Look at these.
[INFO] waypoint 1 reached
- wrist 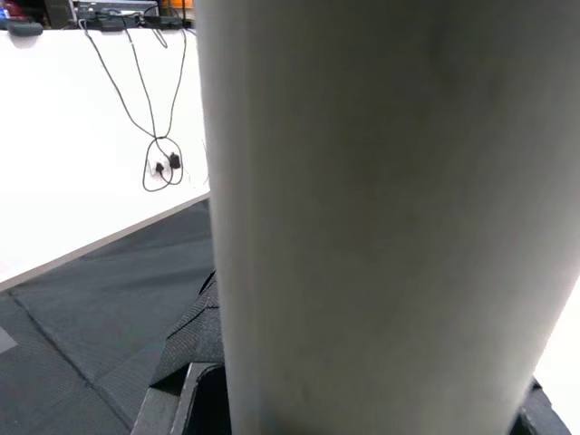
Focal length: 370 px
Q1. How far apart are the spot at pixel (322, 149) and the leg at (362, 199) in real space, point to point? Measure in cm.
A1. 0.7

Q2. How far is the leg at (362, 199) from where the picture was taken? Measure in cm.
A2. 4.3

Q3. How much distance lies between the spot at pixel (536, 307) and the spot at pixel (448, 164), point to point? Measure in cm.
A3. 2.8

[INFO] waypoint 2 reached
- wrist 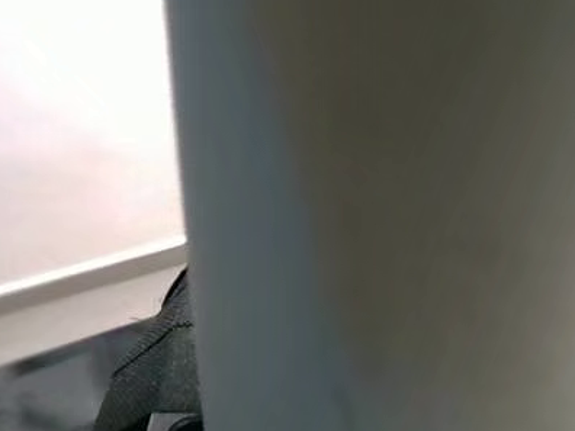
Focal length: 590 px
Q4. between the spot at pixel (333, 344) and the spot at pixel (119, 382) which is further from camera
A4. spot at pixel (119, 382)

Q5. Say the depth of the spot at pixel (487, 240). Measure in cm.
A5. 4.7

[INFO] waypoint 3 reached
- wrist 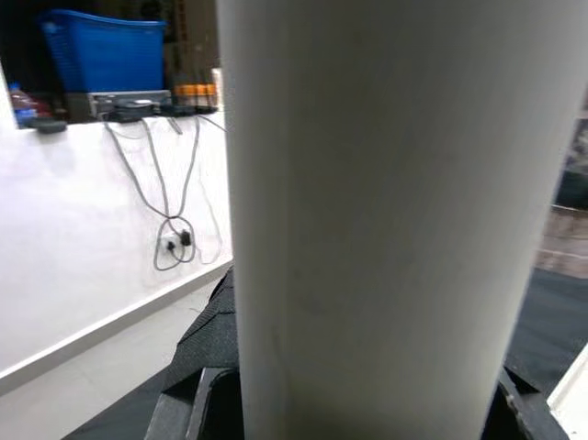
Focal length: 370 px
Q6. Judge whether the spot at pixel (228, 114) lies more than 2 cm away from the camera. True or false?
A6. true

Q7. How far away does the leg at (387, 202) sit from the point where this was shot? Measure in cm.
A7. 4.7

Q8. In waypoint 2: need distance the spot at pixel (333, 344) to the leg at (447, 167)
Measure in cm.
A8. 2.0

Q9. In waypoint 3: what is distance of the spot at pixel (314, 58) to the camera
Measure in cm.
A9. 4.2

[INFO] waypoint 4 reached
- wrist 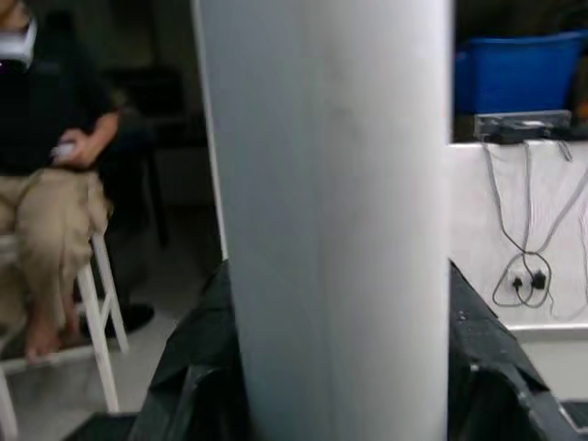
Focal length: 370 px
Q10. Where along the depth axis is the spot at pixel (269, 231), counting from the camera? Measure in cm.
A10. 6.0

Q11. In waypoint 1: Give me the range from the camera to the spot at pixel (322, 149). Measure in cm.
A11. 4.2

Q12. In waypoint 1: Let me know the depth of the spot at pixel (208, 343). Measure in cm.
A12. 6.6

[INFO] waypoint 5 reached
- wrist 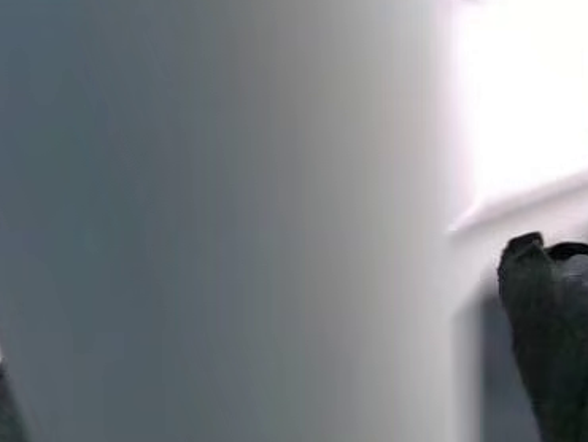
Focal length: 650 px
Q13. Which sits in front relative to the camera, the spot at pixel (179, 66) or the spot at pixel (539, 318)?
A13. spot at pixel (179, 66)

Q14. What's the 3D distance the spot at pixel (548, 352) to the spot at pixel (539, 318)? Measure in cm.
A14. 0.5

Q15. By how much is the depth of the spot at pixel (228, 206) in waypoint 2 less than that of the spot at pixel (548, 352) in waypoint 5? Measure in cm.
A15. 3.1

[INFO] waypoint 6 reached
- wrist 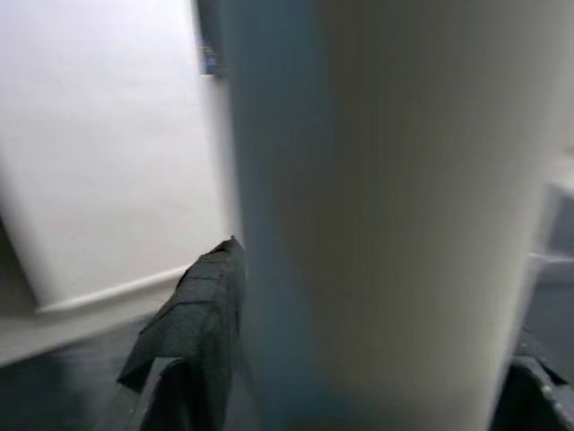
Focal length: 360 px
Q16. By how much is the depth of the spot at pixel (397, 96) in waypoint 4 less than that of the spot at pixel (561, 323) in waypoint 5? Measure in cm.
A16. 2.4

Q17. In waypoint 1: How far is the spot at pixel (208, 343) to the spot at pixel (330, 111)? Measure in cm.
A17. 4.8

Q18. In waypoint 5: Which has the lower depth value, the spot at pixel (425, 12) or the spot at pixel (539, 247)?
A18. spot at pixel (425, 12)

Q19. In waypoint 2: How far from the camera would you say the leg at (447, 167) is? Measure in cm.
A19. 4.4

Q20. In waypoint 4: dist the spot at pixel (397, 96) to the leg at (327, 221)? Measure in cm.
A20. 2.1

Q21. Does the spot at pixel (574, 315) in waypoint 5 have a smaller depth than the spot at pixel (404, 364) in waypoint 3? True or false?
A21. false

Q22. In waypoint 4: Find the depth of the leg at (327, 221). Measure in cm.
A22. 5.8

